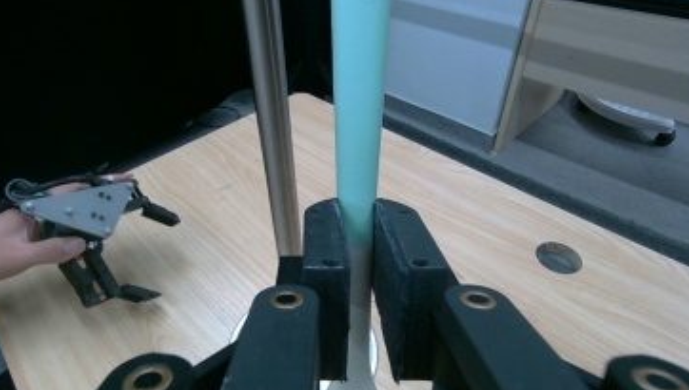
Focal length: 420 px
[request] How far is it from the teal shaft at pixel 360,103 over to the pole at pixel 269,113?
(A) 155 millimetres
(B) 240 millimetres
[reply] A
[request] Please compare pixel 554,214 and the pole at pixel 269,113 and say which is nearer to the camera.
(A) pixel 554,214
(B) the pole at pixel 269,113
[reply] B
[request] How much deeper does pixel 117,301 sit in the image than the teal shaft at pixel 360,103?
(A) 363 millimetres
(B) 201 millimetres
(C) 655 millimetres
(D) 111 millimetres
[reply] A
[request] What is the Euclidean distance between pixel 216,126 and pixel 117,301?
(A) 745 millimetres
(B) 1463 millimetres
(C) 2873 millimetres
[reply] B
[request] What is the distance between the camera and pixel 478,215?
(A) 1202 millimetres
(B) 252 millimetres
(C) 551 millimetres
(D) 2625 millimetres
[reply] C
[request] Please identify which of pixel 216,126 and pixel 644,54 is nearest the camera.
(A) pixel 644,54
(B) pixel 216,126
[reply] A
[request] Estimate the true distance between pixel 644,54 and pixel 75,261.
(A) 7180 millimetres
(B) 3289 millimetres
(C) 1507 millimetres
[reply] C
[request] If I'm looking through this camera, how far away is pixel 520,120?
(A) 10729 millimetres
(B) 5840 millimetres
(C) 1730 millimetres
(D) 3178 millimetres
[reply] C
